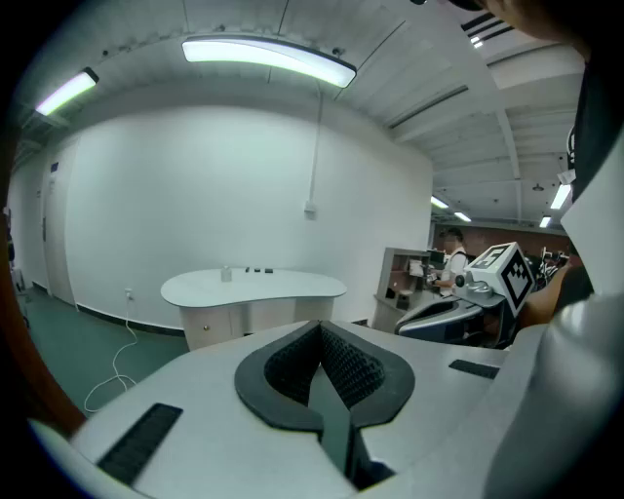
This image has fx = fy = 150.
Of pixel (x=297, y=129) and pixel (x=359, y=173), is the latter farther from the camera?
yes
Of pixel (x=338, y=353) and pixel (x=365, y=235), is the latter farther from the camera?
yes
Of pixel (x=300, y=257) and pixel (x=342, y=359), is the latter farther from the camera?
no
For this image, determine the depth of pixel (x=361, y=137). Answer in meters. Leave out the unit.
1.34
